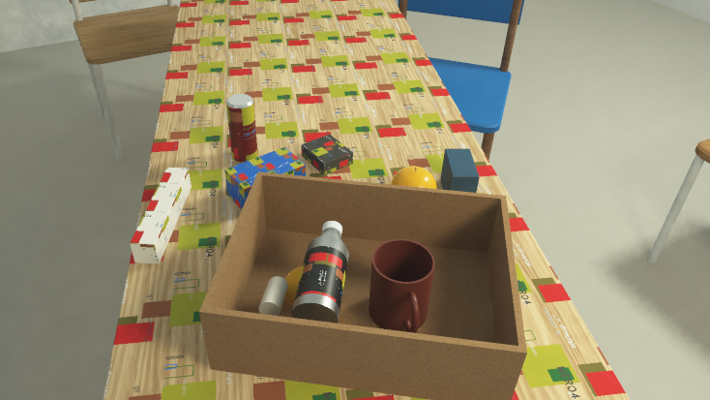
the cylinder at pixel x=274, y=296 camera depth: 81.0 cm.
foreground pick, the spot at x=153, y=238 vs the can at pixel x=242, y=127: The spot at x=153, y=238.
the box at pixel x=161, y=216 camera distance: 98.5 cm.
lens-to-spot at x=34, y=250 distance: 197.4 cm.
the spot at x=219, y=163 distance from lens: 118.6 cm.
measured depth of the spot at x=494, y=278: 91.7 cm.
